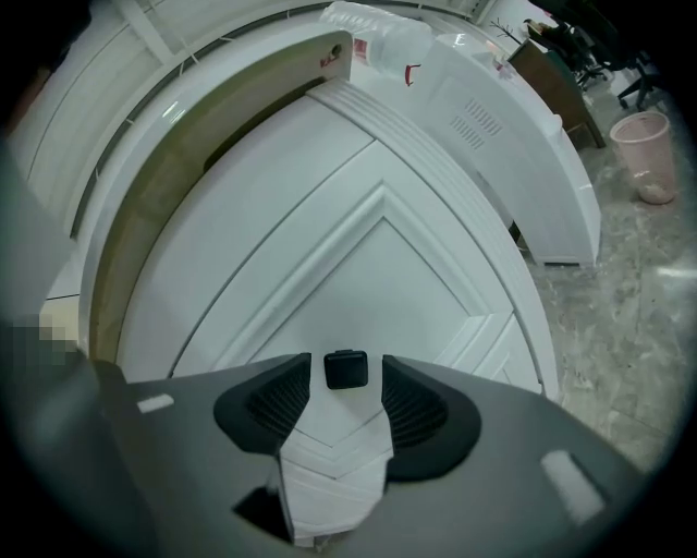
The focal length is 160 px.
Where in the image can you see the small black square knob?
(346, 368)

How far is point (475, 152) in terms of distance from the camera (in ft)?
1.273
